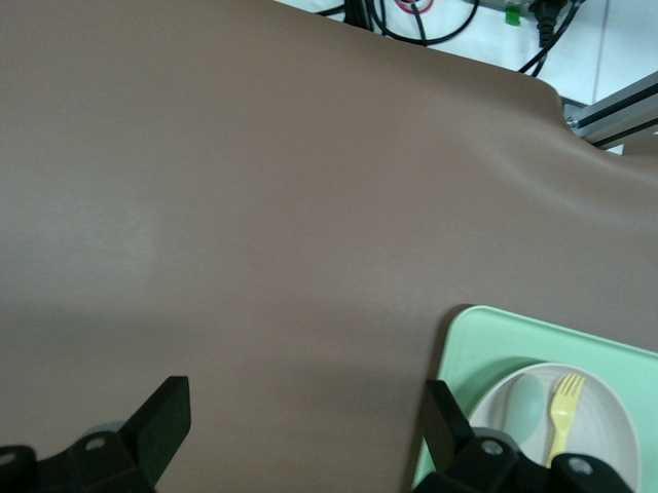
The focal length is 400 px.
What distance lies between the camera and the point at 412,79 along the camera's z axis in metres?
0.406

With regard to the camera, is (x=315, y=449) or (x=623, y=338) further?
(x=623, y=338)

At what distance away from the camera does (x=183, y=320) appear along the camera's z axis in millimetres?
346

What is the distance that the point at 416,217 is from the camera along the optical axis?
0.395 m

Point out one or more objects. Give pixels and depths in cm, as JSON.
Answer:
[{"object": "tray", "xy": [514, 350], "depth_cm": 40.1}]

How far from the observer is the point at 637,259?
1.451 ft

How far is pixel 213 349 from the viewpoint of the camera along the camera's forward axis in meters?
0.349

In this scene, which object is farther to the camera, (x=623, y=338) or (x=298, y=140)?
(x=623, y=338)

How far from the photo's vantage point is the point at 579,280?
1.397ft

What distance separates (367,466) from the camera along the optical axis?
367 millimetres

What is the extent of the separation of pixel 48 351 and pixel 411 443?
328mm

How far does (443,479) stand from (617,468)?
0.428 m

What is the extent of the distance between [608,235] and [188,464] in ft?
1.581

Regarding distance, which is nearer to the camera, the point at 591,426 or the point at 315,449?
the point at 315,449

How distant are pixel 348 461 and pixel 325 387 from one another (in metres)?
0.071

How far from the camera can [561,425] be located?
39.0cm

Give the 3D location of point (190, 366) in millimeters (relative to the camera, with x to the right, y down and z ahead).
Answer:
(-123, 100, 344)

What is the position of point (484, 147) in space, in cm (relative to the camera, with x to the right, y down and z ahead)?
(15.9, -10.8, 41.5)
